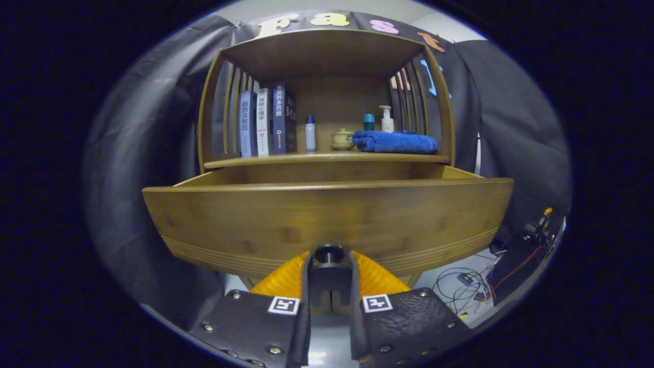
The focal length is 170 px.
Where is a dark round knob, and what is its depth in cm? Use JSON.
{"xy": [332, 249], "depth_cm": 14.9}
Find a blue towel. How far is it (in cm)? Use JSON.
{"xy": [373, 141], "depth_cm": 33.0}
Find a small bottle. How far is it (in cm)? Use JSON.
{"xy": [309, 129], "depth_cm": 52.0}
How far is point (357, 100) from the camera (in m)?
0.571
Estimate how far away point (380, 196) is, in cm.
14.4
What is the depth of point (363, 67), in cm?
44.8
